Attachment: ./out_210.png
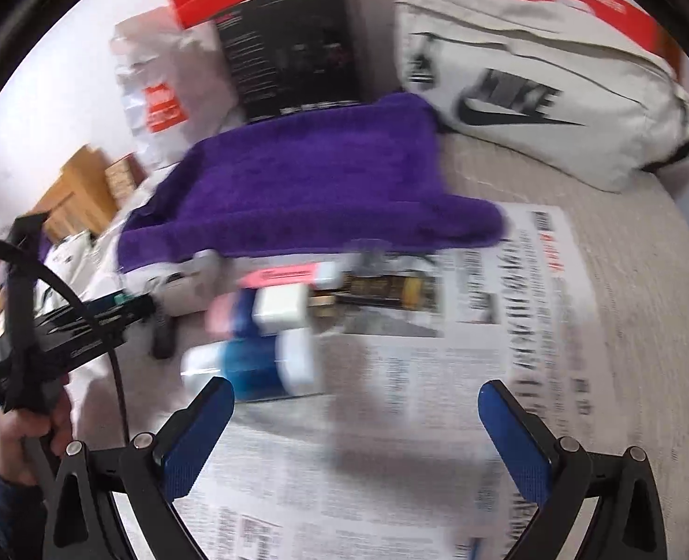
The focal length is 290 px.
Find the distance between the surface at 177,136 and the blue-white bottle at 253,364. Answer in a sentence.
The real-world distance between the surface at 177,136 and the blue-white bottle at 253,364 is approximately 45.2 cm.
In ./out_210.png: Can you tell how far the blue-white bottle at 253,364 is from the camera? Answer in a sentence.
The estimated depth of the blue-white bottle at 253,364 from the camera is 13.3 cm.
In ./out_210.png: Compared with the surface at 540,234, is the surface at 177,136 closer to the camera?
no
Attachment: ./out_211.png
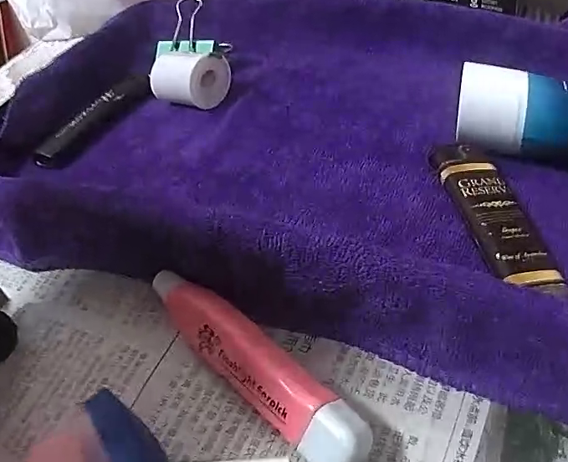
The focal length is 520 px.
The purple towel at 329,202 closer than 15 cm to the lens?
no
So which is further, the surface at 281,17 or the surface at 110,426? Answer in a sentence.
Looking at the surface at 281,17 and the surface at 110,426, the one further back is the surface at 281,17.
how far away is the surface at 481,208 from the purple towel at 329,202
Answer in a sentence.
The purple towel at 329,202 and the surface at 481,208 sit about 5.6 cm from each other.
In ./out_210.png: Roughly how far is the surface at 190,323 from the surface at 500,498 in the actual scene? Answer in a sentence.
The surface at 190,323 and the surface at 500,498 sit about 23.6 cm from each other.
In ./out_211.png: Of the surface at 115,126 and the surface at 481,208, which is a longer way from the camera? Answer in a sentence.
Given the surface at 115,126 and the surface at 481,208, the farther one from the lens is the surface at 115,126.
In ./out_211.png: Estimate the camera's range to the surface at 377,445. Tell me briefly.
The depth of the surface at 377,445 is 12.5 cm.
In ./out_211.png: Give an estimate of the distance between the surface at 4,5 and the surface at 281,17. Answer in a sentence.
The direct distance between the surface at 4,5 and the surface at 281,17 works out to 61.4 cm.
